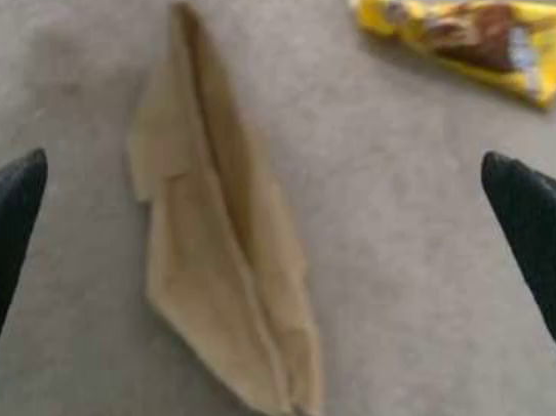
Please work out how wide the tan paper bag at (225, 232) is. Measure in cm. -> approx. 8.6 centimeters
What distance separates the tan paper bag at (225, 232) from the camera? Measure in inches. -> approx. 11.4 inches
